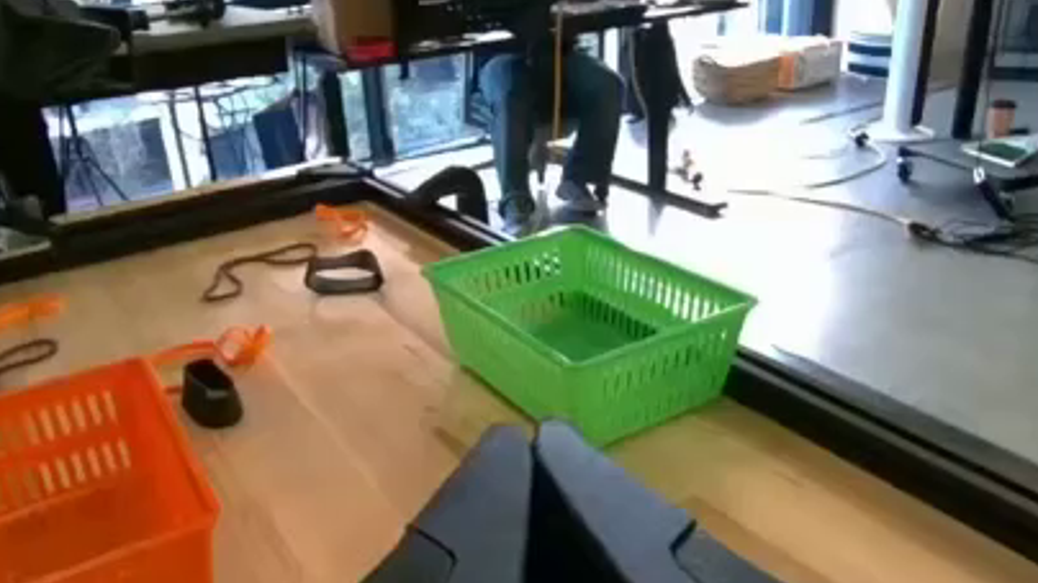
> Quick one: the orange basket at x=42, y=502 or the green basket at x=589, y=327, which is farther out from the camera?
The green basket.
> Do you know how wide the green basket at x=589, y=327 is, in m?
0.169m.
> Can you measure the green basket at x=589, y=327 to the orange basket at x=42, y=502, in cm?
30.6cm.
